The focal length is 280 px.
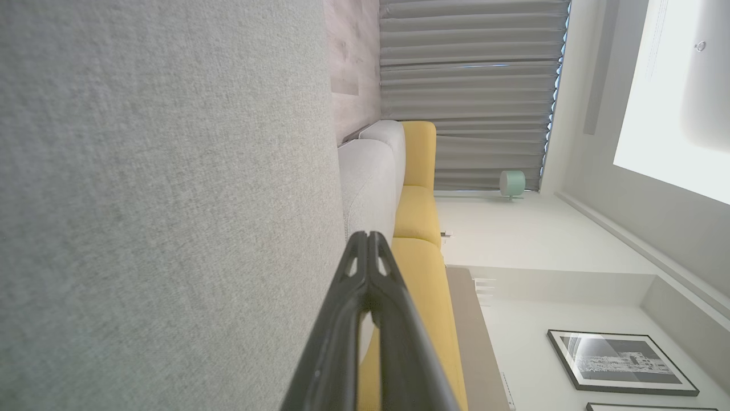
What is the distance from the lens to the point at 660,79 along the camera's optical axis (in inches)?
82.52

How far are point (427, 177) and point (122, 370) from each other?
9.517 ft

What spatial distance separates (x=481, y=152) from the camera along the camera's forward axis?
3561mm

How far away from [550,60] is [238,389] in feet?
13.39

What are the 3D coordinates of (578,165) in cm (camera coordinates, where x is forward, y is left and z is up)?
(320.5, -250.8, 62.0)

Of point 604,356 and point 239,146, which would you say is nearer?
point 239,146

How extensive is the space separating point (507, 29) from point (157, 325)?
3.99 m

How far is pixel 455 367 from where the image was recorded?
3.075 ft

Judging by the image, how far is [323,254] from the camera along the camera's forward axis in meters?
0.34

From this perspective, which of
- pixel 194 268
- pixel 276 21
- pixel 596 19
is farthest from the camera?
pixel 596 19

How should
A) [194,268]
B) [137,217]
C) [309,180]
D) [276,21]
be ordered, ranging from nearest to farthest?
[137,217], [194,268], [276,21], [309,180]

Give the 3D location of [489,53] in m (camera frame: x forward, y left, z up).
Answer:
(3.144, -1.434, 1.888)

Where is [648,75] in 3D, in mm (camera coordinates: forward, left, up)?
(2205, -2398, 1203)

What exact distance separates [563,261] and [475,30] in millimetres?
2679

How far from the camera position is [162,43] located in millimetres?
125

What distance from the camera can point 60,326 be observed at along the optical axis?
3.65 inches

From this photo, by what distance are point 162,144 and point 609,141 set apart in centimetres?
365.5

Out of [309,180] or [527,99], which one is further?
[527,99]

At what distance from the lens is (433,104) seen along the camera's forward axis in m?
3.46

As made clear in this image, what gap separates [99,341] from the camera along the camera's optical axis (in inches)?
4.14

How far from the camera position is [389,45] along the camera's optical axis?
3.30 meters

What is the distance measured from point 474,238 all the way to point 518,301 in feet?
2.01

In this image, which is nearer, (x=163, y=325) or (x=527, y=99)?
(x=163, y=325)
